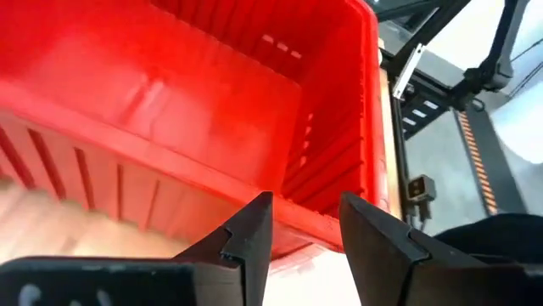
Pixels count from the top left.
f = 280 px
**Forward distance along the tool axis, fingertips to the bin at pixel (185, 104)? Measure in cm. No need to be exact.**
35 cm.

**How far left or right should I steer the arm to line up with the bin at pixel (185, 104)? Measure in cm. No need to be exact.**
16 cm left.

